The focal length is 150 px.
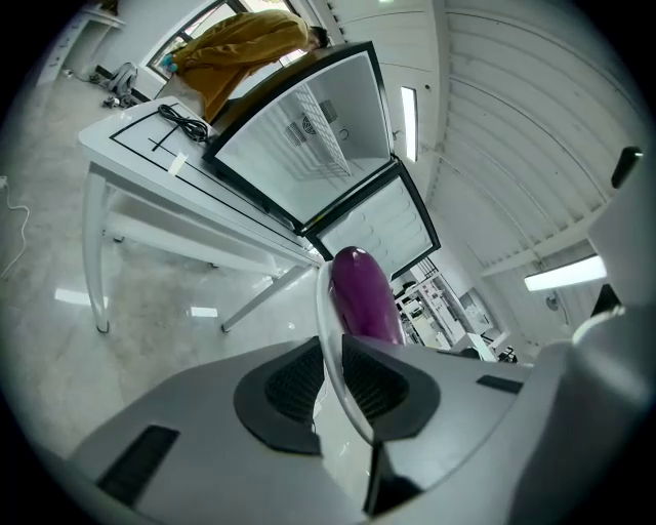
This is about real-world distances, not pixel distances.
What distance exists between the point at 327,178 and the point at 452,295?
3162mm

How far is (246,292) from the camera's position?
3.982 ft

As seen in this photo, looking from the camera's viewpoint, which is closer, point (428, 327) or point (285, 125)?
point (285, 125)

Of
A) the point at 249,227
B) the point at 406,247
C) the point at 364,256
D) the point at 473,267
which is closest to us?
the point at 364,256

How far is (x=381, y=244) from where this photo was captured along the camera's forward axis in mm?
630

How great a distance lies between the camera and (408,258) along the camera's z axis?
2.164 feet

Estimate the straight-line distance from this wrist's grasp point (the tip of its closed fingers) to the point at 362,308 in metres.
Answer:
0.03

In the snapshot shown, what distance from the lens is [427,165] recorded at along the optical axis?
2.26 meters

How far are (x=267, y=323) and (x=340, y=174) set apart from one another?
1.22 meters

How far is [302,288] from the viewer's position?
210.2cm

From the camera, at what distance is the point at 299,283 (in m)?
2.12

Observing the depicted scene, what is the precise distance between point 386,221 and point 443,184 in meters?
3.02

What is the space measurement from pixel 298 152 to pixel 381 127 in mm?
329

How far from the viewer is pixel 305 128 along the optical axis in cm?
46.6

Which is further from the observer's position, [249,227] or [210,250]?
[210,250]

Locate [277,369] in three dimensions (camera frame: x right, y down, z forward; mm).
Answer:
(-25, 52, 65)

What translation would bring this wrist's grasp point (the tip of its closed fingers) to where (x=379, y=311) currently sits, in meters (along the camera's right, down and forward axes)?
(0.033, -0.015, 0.008)

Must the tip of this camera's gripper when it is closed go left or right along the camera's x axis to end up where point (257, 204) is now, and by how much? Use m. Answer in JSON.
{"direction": "left", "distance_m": 0.228}

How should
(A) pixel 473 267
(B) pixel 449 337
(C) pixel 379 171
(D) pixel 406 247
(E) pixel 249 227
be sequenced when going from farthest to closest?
(A) pixel 473 267 > (B) pixel 449 337 > (D) pixel 406 247 > (C) pixel 379 171 > (E) pixel 249 227

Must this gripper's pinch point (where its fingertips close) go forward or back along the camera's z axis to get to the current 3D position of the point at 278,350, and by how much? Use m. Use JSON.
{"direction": "back", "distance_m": 0.025}

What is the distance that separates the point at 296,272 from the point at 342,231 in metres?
0.28

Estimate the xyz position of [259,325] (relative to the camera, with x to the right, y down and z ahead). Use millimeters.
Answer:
(-547, 500, 1133)

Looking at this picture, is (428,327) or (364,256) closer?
(364,256)

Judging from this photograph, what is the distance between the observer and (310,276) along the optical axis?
2567 millimetres

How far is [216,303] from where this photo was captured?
0.91 meters

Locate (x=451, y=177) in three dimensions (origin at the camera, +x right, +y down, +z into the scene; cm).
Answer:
(216.5, -150.3, 210.0)

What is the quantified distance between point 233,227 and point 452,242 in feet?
13.76
